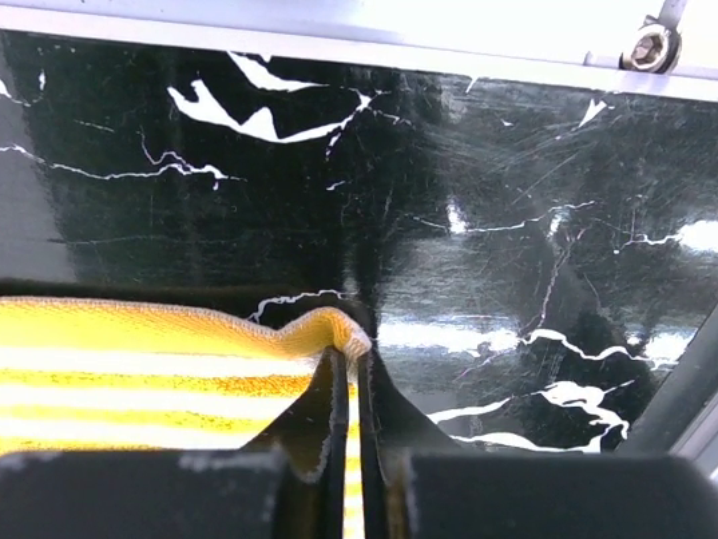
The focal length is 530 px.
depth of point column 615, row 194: 4.8 inches
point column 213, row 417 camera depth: 6.2 inches
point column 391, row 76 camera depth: 4.2 inches
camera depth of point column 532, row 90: 4.3 inches
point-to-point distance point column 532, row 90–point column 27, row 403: 6.4 inches
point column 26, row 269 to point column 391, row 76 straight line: 4.0 inches
